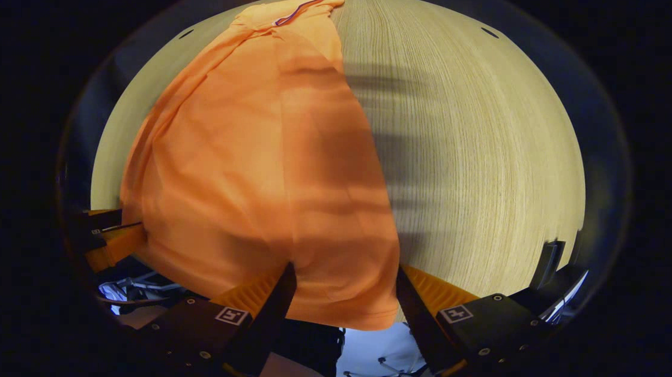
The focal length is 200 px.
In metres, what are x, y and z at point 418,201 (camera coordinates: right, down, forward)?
(0.056, 0.010, 0.124)

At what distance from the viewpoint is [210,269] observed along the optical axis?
12.0cm

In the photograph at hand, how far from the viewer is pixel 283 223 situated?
12.1 cm

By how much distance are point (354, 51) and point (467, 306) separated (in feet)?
0.790

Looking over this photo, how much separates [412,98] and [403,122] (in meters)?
0.031

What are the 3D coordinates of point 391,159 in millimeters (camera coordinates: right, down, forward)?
(38, -23, 128)

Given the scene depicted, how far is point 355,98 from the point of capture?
13.0 cm

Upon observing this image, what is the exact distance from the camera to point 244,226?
12.3 cm

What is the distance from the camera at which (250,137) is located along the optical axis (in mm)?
128

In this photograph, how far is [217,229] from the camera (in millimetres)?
123

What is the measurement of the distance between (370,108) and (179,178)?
0.559 feet

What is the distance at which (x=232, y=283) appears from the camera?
4.70 inches

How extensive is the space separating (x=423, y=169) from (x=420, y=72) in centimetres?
11.3

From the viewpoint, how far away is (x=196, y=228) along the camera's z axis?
0.408ft

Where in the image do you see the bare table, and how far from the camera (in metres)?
(482,161), 0.124 metres
